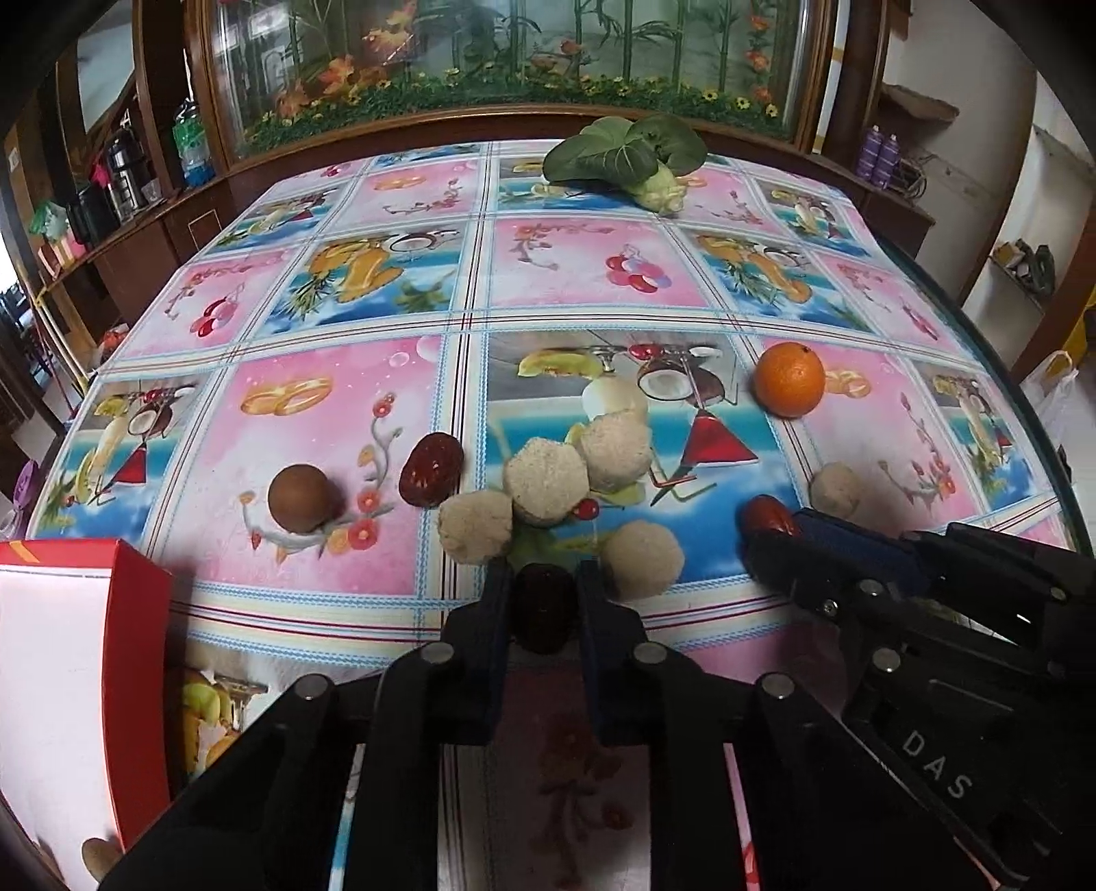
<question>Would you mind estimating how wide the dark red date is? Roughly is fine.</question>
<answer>2 cm, roughly.</answer>
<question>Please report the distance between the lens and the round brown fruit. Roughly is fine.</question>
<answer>Estimated at 12 cm.</answer>
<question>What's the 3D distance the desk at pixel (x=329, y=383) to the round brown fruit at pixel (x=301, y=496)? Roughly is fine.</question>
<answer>Just about 8 cm.</answer>
